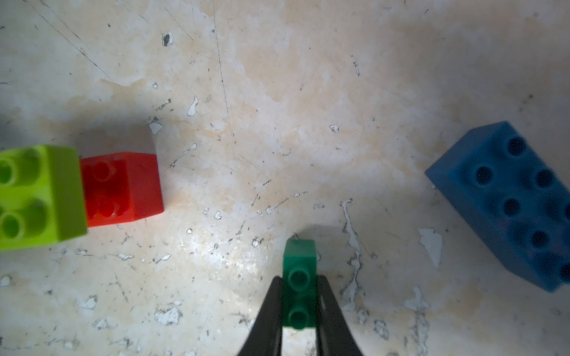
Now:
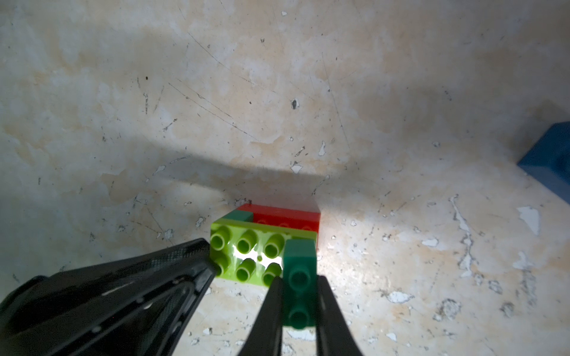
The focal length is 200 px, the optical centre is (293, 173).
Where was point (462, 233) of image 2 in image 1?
[350, 252]
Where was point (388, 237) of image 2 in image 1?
[260, 241]
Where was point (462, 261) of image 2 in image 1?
[346, 289]
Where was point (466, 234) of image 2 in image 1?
[355, 253]
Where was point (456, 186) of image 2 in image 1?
[351, 188]
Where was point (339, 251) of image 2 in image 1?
[194, 251]
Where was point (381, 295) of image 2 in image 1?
[240, 320]
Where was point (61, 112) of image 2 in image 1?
out of view
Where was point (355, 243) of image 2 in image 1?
[216, 243]
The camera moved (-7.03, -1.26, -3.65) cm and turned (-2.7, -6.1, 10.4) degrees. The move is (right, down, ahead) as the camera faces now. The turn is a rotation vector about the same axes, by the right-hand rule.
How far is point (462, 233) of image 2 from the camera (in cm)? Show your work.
In image 1: (350, 252)
Lens distortion: small
Without the rotation = (350, 252) rotated by (2.7, 6.1, -10.4) degrees = (386, 231)
Parallax in x = 386 - 462 = -76 px
Pixels from centre = 386 - 293 = 93 px
Depth = (focal length · move right - pixels from centre · move ahead) / parallax = (200 · (-7.03) - 93 · (-3.65)) / (-76) = (-1406 - (-339.45)) / (-76) = -1066.55 / (-76) = 14.0 cm
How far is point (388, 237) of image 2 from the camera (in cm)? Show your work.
In image 1: (260, 241)
Lens distortion: small
Without the rotation = (260, 241) rotated by (2.7, 6.1, -10.4) degrees = (293, 233)
Parallax in x = 293 - 388 = -95 px
Pixels from centre = 293 - 293 = 0 px
Depth = (focal length · move right - pixels from centre · move ahead) / parallax = (200 · (-7.03) - 0 · (-3.65)) / (-95) = (-1406 - 0) / (-95) = -1406 / (-95) = 14.8 cm
